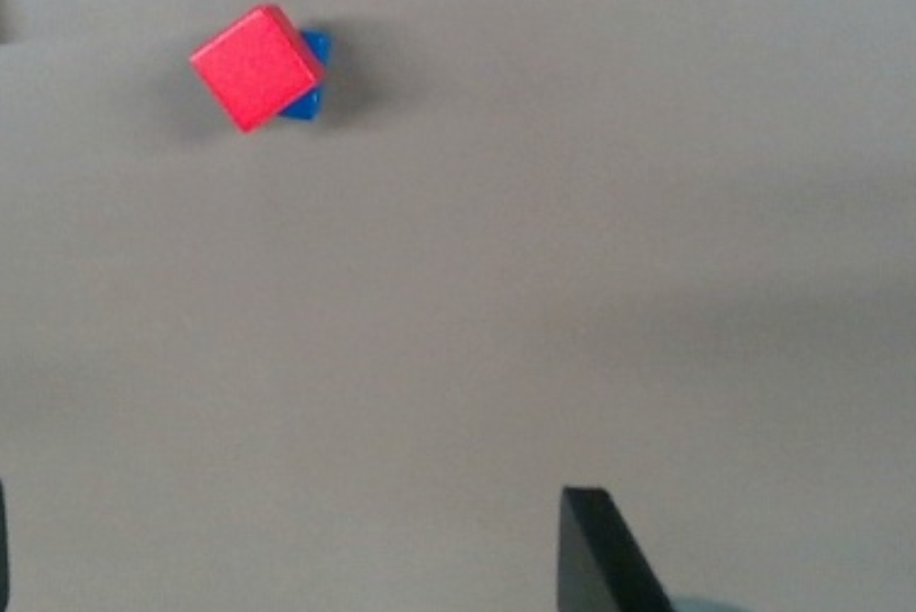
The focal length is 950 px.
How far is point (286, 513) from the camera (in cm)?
62.9
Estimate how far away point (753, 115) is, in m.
0.565
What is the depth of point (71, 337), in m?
0.620
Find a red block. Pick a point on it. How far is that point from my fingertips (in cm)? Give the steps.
Where the fingertips would meet: at (292, 510), depth ≈ 16.4 cm
Red block: at (259, 64), depth ≈ 48.1 cm
Forward = object depth − fingertip depth = 48.1 − 16.4 = 31.7 cm
Right of the fingertips ≈ -3.8 cm
Down from the fingertips ≈ -11.2 cm
Total distance = √(forward² + right² + down²) = √(31.7² + (-3.8)² + (-11.2)²) = 33.8 cm
